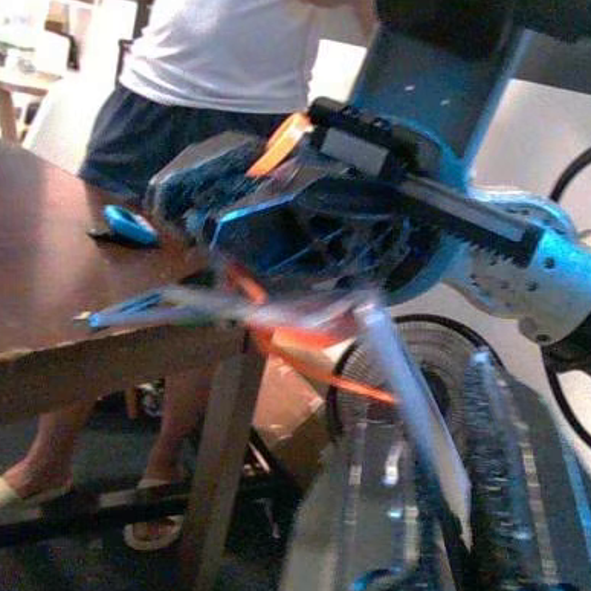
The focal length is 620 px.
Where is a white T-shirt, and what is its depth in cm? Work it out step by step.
Position in the image: (228, 41)
Edge pixels: (154, 2), (315, 18)
Size in the image = sqrt((315 - 154)**2 + (18 - 2)**2) = 162 px
True size ~ 25.4 cm
Depth = focal length * true size / size in the image = 620 * 25.4 / 162 = 97.2 cm
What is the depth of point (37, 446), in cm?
109.3
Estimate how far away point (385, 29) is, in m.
0.185
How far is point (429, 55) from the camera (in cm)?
18.3
